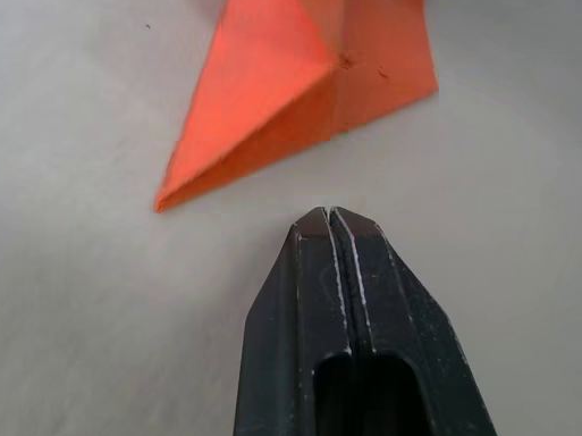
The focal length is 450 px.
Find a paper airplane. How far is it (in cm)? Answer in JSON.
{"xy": [277, 58], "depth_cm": 11.0}
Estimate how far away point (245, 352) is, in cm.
6.4
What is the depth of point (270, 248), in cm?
9.4
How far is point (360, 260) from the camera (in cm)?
6.9
